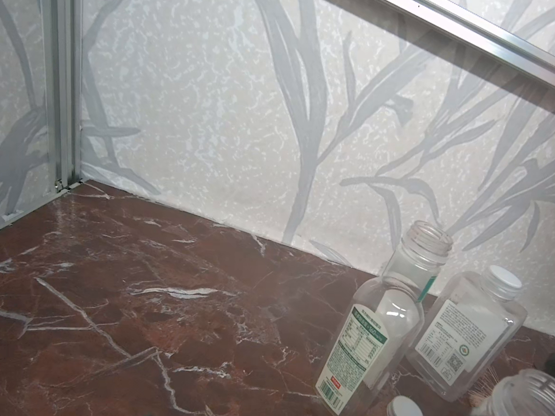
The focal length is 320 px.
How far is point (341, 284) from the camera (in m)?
0.543
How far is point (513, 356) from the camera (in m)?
0.562
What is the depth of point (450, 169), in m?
0.567
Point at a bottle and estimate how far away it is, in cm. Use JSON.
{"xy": [383, 318], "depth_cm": 27.9}
